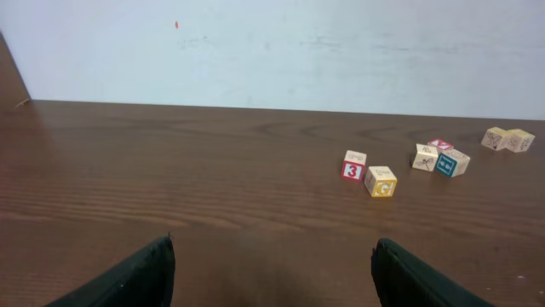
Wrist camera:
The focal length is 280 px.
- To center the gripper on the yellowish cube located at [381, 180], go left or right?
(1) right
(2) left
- 1
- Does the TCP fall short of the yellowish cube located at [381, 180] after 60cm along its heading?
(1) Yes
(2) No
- 2
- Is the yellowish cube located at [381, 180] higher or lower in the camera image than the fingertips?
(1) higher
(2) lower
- 1
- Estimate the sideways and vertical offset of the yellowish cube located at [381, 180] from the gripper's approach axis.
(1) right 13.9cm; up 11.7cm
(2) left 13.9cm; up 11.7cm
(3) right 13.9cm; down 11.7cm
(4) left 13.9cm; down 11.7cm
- 3
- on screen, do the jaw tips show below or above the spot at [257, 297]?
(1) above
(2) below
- 1
